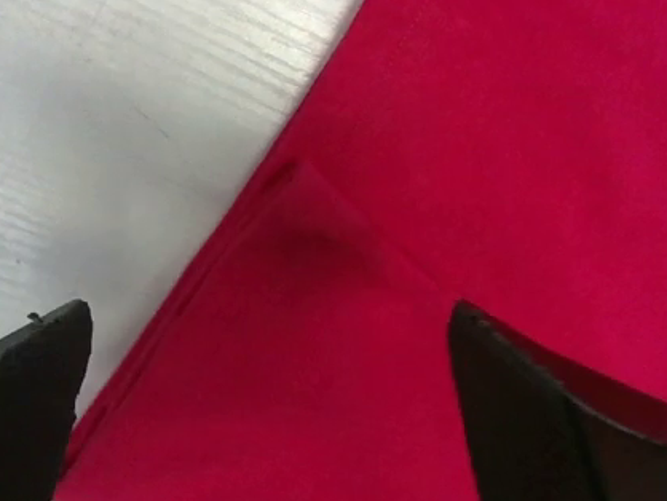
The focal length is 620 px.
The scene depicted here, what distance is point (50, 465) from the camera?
123 mm

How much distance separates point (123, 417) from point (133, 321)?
0.098ft

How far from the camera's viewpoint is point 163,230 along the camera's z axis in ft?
0.573

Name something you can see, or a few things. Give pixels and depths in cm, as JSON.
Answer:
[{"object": "red cloth", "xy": [543, 144], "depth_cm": 19.7}]

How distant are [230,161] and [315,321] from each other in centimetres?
5.5

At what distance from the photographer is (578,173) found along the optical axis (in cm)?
20.3

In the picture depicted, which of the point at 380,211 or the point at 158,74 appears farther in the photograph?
the point at 380,211

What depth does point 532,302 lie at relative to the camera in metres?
0.212

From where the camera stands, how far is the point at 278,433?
19.9cm

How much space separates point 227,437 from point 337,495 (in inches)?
1.79

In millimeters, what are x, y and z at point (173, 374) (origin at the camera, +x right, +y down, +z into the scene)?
(-48, 37, 185)

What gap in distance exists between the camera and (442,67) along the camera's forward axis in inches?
7.18

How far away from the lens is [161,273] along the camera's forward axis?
0.584 feet

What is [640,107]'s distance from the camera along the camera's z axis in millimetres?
203

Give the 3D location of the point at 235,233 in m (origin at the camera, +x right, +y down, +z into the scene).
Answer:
(-0.028, -0.005, 0.177)

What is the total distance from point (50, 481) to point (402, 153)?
12.6cm

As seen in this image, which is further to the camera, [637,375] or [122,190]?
[637,375]

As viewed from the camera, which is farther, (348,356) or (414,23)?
(348,356)
